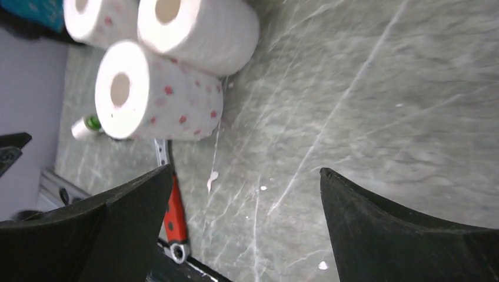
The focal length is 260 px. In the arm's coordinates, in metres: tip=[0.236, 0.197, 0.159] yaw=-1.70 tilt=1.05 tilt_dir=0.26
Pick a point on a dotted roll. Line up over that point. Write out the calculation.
Dotted roll: at (155, 99)
Going straight down, the gripper lands at: (326, 163)
Error right in the image: about -0.141 m
Error up in the image: about 0.066 m
Image right, in the arm's axes = (cos(yaw), sin(yaw)) = (cos(-1.70), sin(-1.70)) = (-0.129, -0.992)
Image up, in the arm's axes = (-sin(yaw), cos(yaw)) = (0.992, -0.129)
Move = error right * image right + error up * image up = -0.141 * (-0.129, -0.992) + 0.066 * (0.992, -0.129) = (0.084, 0.131) m
Goal = tip + move = (0.236, 0.197) + (0.084, 0.131) = (0.320, 0.328) m
Length of the move = sqrt(0.084^2 + 0.131^2) = 0.156 m
Already lined up (within 0.02 m)? 0.156 >= 0.02, so no
